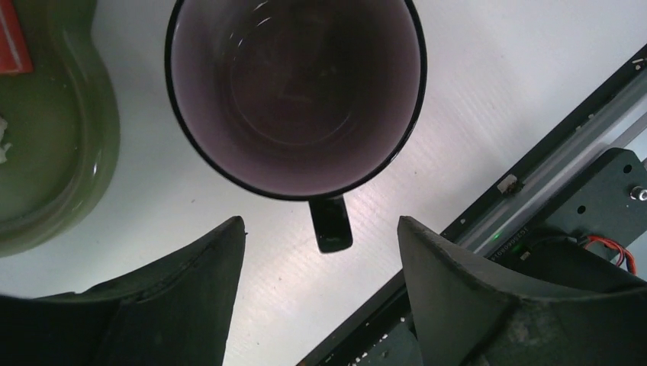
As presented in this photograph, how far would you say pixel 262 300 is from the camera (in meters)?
0.230

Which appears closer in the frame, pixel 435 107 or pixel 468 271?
pixel 468 271

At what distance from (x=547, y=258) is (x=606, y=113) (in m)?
0.113

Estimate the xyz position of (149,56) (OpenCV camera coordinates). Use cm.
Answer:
(-9.7, -7.0, 17.9)

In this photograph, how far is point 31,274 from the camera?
20.6 centimetres

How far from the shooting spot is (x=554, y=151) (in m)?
0.230

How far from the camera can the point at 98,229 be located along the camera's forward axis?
0.665 feet

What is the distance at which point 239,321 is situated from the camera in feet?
0.764

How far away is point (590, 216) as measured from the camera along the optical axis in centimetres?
22.9

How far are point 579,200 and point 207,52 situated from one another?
251mm

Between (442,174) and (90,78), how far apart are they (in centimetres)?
21.3

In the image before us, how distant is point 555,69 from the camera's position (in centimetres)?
20.9

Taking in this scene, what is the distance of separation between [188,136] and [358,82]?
4.25 inches

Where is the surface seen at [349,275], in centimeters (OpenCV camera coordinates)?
(1.7, 6.5, 23.3)

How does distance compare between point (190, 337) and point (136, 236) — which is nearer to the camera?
point (190, 337)

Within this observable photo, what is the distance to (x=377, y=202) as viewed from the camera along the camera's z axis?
0.220 meters

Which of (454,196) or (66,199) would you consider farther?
(454,196)

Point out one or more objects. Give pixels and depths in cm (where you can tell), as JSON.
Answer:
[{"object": "purple mug", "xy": [297, 92], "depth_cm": 19.1}, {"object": "handle", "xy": [330, 222]}]
